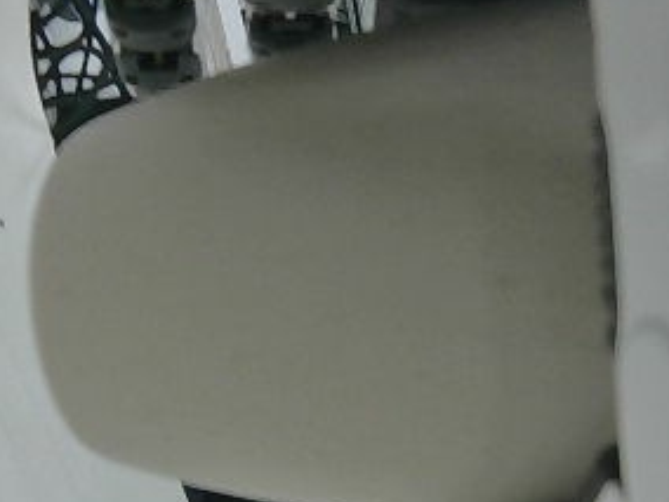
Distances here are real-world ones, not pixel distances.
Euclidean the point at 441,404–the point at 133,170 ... 4.9 cm
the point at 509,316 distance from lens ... 10.6 cm
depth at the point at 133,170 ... 13.3 cm
